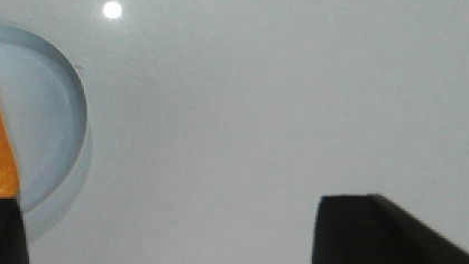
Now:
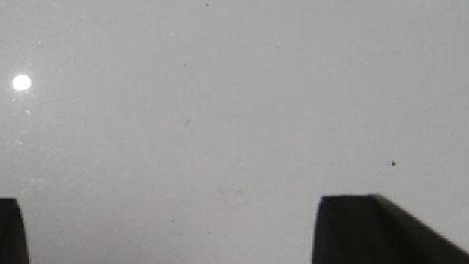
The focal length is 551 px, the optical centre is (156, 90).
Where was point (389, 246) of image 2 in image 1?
on the gripper
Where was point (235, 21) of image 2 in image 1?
out of view
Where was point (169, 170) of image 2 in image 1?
out of view
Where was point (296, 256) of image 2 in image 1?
out of view
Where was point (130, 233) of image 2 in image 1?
out of view
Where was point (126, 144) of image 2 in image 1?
out of view
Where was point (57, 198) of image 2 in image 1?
out of view
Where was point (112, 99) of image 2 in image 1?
out of view
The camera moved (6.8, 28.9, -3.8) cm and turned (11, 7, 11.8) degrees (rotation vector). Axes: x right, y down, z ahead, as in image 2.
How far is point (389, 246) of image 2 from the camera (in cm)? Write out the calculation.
Match in image 1: it moves with the camera, so can't triangulate
Depth by eye ≈ 9.3 cm
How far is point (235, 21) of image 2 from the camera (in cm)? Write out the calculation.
Match in image 1: out of view, so can't triangulate
Depth by eye ≈ 45.9 cm
